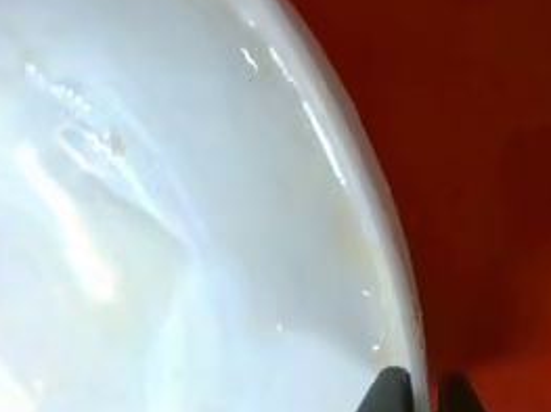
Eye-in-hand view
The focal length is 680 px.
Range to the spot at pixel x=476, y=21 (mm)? 85 mm
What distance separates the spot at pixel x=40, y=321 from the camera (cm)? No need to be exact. 14 cm
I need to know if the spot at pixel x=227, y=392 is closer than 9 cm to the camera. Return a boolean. false
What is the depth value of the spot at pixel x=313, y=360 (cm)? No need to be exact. 11 cm
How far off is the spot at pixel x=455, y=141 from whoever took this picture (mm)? 91 mm
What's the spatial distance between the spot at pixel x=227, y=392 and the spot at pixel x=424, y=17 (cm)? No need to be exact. 7 cm
